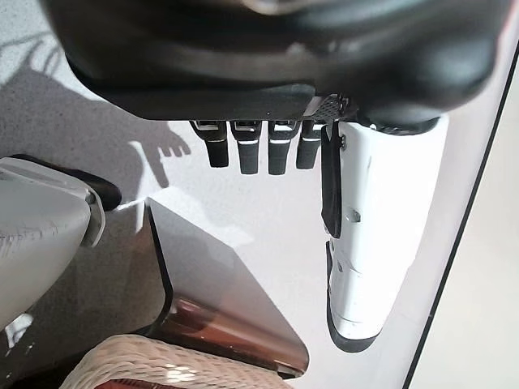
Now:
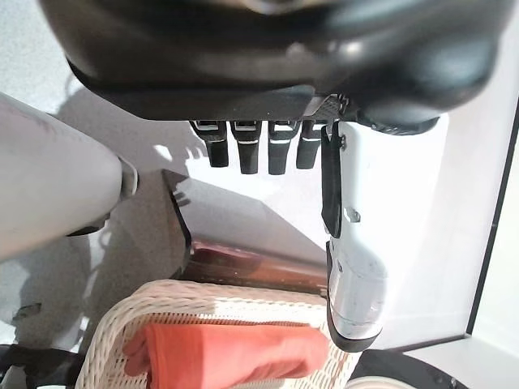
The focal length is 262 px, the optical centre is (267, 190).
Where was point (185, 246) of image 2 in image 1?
[164, 301]
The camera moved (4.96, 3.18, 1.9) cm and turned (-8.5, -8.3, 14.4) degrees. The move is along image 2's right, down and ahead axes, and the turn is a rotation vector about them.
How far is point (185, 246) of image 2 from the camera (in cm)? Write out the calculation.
In image 1: (164, 301)
Lens distortion: small
Corrected for the turn = (164, 301) rotated by (8.5, 8.3, -14.4) degrees = (233, 270)
Parallax in x = 233 - 185 = 48 px
Pixels from centre = 233 - 267 = -34 px
Depth = (focal length * move right - pixels from centre * move ahead) / parallax = (262 * 4.96 - (-34) * 1.9) / 48 = (1299.52 - (-64.6)) / 48 = 1364.12 / 48 = 28.4 cm
